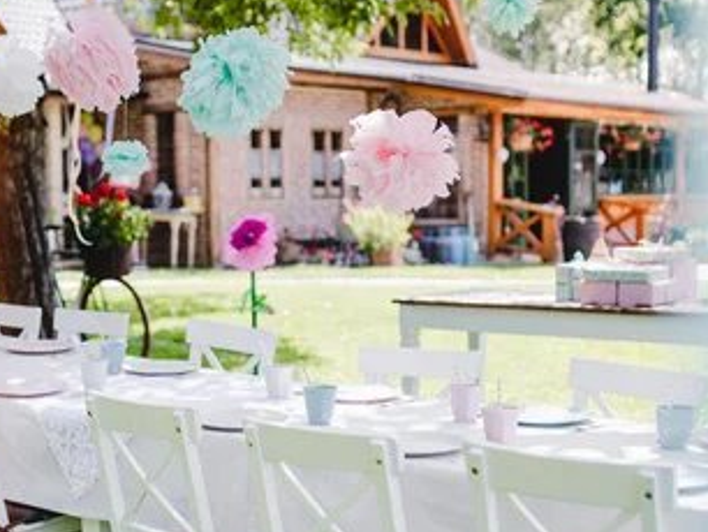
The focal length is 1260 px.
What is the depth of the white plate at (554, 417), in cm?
377.9
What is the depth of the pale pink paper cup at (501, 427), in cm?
346.7
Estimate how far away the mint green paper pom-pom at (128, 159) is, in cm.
494.9
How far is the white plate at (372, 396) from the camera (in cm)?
432.8
